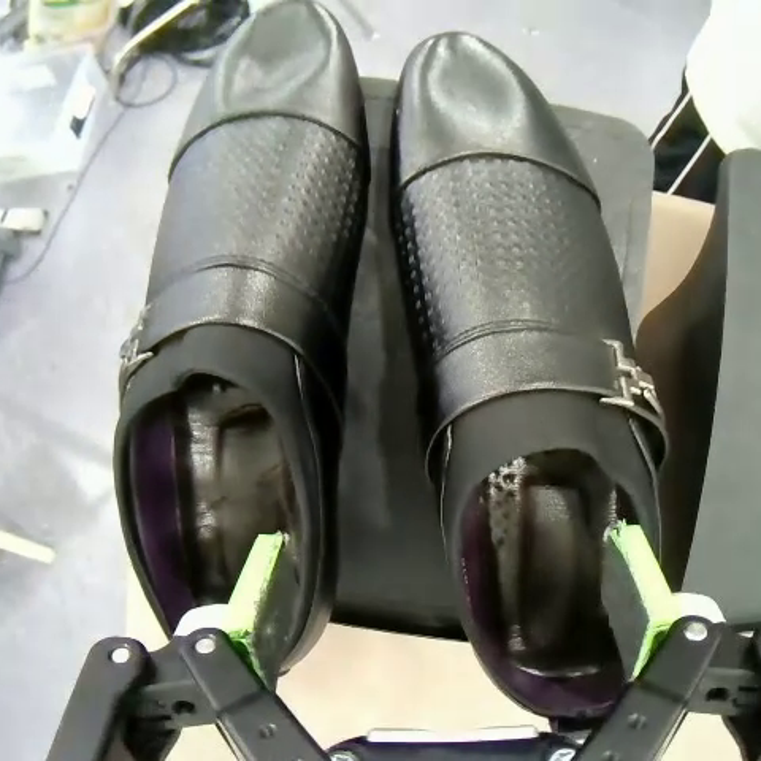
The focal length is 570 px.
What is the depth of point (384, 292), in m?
0.245
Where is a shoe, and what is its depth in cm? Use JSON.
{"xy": [538, 413], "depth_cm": 15.6}
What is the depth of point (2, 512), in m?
1.153
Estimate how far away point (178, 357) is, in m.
0.153
